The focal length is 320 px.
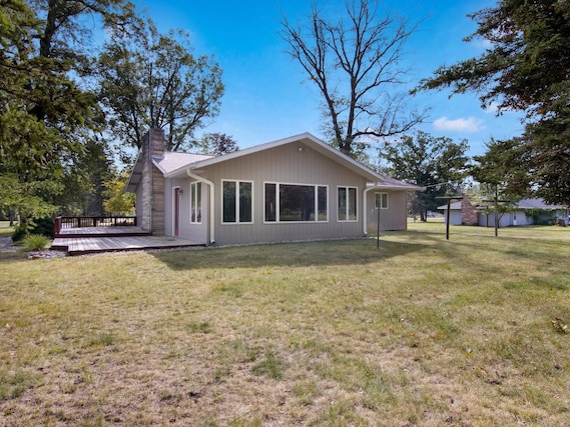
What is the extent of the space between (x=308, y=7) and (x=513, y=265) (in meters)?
19.2

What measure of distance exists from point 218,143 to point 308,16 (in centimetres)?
1375

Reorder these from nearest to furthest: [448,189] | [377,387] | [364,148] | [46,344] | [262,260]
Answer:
[377,387] → [46,344] → [262,260] → [364,148] → [448,189]

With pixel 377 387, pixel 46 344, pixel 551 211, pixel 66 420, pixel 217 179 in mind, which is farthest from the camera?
pixel 551 211

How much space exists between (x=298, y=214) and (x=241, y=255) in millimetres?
3884

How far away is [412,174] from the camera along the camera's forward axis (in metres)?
38.2

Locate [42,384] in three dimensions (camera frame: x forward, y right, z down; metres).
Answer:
(2.27, -1.76, 1.24)

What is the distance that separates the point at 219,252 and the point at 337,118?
17.1 meters

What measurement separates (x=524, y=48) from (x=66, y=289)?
31.1 feet

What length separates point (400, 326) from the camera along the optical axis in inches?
138

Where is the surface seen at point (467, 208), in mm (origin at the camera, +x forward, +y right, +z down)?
(30424, 16738, -461)

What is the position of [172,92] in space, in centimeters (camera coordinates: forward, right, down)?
(2424, -859, -925)

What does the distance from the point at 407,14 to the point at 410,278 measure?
63.4ft

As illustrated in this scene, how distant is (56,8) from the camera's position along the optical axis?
13.8 metres

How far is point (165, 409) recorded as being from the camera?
80.4 inches

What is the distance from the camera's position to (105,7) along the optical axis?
1370cm

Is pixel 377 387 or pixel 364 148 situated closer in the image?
pixel 377 387

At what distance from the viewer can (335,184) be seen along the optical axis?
11.9 metres

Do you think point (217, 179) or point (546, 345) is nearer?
point (546, 345)

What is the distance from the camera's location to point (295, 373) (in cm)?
251

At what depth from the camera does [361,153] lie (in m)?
23.5

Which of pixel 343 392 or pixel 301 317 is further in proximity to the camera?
pixel 301 317

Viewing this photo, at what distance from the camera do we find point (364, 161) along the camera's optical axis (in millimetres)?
34644
